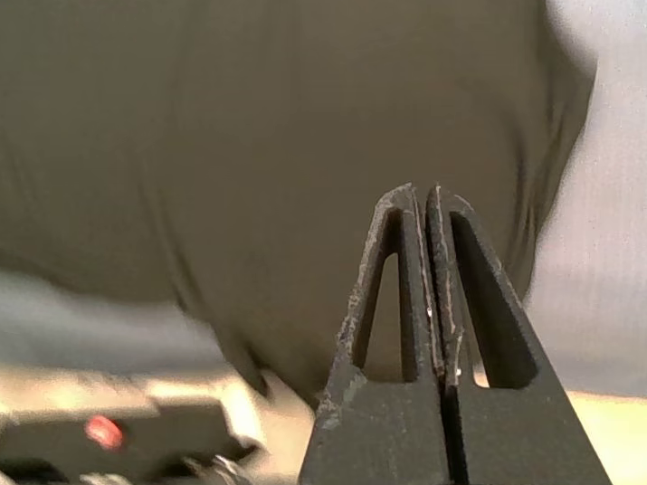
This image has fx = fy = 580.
Distance of the black T-shirt at (x=150, y=96) from the lens? Answer: 36.5 cm.
Check whether the distance from the camera to point (x=290, y=45) exceeds 18 cm. Answer: Yep.
Estimate depth: point (x=41, y=73). Answer: 37.6 cm.
For this image, determine the depth of point (x=575, y=72). Answer: 33.2 cm.
Quick check: how far is the black T-shirt at (x=150, y=96) from point (x=413, y=8)? Answer: 17.0 cm.
What's the distance from my viewpoint to point (x=272, y=45)? Answer: 36.0 cm.
